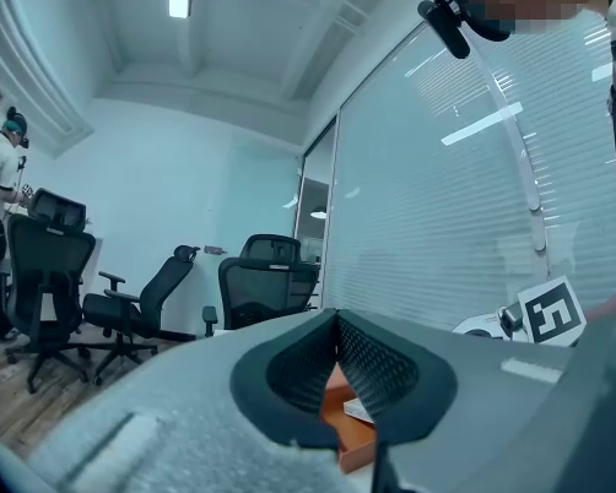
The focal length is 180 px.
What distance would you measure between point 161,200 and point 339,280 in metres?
1.923

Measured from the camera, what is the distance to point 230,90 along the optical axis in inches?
76.34

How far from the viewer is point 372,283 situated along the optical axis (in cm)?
81.5

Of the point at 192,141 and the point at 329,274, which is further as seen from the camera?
the point at 192,141

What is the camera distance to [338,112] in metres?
1.360

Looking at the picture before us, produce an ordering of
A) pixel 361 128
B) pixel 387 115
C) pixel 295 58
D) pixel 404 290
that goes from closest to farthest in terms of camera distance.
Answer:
pixel 404 290 → pixel 387 115 → pixel 361 128 → pixel 295 58

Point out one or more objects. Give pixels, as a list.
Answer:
- orange box (342, 420)

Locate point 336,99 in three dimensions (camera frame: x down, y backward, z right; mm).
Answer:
(-1397, -1426, 245)

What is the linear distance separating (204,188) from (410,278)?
2.042m

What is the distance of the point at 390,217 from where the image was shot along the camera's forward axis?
2.444ft

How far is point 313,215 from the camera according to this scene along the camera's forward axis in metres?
2.114

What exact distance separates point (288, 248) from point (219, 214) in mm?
1255

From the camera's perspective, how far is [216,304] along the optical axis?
1.847 m

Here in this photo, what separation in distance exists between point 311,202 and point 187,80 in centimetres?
245.5

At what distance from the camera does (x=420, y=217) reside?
603mm

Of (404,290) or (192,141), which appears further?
(192,141)

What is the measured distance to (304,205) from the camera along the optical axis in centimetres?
213.5

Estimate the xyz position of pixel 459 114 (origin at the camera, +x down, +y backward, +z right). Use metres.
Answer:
(-0.460, -0.424, 0.533)
